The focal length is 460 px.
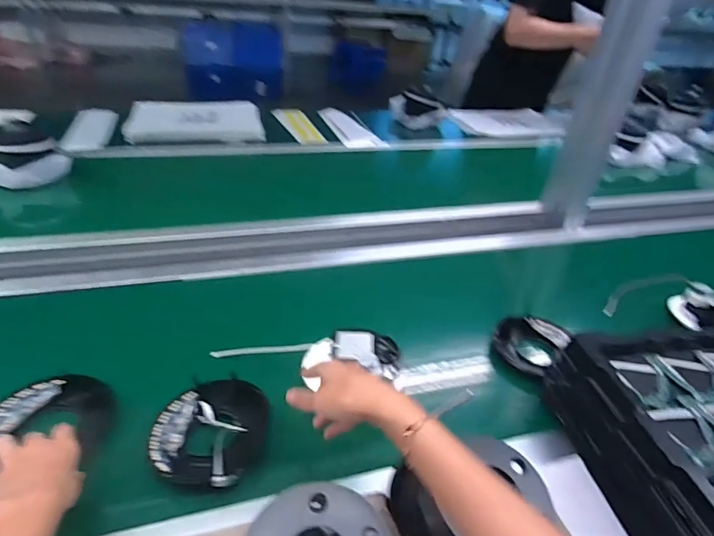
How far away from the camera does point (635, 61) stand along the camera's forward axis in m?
0.80

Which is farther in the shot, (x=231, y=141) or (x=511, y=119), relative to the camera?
(x=511, y=119)

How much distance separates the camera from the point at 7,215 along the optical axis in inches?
40.79

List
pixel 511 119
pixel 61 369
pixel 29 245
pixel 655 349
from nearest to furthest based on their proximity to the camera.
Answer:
pixel 655 349, pixel 61 369, pixel 29 245, pixel 511 119

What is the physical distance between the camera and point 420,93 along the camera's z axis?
5.023ft

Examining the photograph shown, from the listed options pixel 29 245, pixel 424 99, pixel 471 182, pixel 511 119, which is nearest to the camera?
pixel 29 245

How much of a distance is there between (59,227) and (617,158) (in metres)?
1.57

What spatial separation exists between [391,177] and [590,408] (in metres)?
1.37

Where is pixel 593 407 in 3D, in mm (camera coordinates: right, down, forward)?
(261, 154, 503)

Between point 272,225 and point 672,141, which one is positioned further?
point 672,141

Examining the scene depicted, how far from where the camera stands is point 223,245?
3.188ft

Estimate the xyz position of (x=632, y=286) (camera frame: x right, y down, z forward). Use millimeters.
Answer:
(477, 32, 789)

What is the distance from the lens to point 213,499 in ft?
1.62

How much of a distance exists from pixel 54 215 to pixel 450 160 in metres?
1.34

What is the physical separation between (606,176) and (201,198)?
127.0cm

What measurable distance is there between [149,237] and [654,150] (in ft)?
4.60

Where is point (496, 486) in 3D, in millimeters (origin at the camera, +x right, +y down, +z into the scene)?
(94, 147, 306)

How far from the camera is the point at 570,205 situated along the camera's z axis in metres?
0.97

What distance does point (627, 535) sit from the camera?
460mm

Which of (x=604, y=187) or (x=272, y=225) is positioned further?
(x=604, y=187)

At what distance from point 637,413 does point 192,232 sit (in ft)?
2.85

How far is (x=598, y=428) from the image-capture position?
0.50m

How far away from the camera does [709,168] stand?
1563 mm
